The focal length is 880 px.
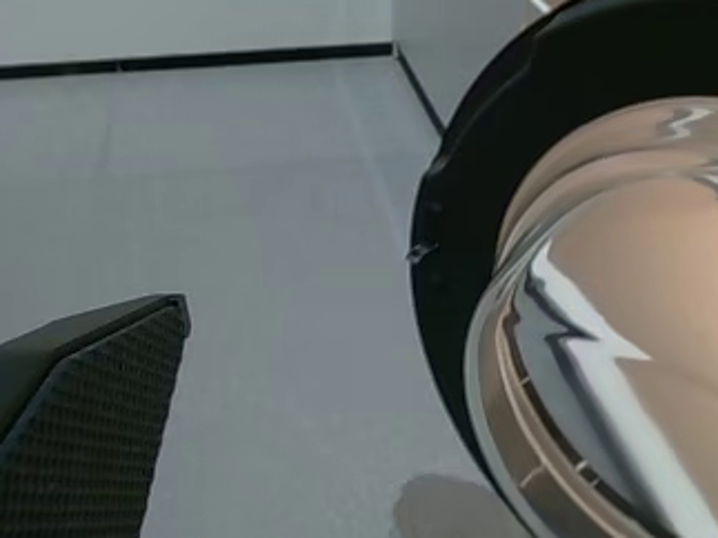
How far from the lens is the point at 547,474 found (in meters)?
0.467

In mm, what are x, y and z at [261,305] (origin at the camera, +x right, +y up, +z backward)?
(-119, -46, -1117)

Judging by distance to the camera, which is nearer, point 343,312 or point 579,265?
point 579,265

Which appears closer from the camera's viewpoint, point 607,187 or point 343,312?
point 607,187

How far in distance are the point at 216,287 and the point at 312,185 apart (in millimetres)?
292

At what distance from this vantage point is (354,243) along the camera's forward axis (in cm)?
123.7

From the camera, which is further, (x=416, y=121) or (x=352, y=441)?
(x=416, y=121)

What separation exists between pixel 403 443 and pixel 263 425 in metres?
0.150

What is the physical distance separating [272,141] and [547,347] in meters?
1.094

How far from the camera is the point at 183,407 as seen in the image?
971 mm

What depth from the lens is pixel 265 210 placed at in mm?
1312

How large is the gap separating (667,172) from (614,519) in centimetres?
18.8

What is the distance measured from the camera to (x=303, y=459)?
2.981 ft

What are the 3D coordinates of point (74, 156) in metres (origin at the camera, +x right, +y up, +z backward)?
(-0.447, 0.179, -1.438)

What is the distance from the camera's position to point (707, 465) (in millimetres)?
408

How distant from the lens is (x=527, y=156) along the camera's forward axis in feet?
1.464

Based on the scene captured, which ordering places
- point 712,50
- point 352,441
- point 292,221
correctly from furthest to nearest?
1. point 292,221
2. point 352,441
3. point 712,50

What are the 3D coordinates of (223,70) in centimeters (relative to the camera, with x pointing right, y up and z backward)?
(-26.1, 38.8, -173.1)

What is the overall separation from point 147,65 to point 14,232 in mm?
598

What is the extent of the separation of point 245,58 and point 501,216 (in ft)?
4.538

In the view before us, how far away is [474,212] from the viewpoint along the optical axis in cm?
49.5

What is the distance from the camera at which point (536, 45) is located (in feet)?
1.368

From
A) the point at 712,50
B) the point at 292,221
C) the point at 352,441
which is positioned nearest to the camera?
the point at 712,50
